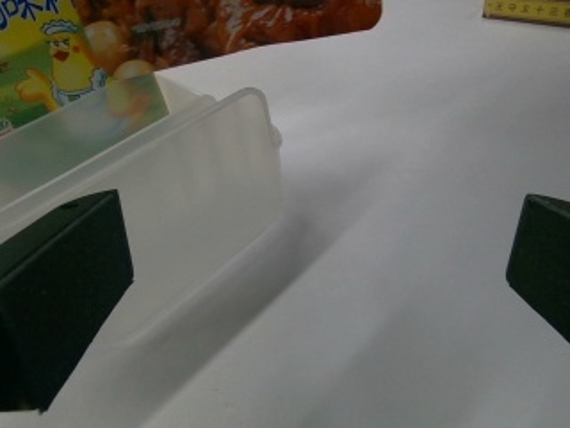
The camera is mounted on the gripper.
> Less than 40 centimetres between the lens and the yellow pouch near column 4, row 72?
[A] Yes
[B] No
[A] Yes
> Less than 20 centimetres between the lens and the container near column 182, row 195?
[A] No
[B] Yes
[B] Yes
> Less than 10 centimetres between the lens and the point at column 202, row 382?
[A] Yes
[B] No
[B] No
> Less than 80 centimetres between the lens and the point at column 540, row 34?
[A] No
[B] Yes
[B] Yes
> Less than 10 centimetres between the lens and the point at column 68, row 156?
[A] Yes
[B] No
[B] No
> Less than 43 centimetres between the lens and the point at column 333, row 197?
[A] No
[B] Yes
[B] Yes
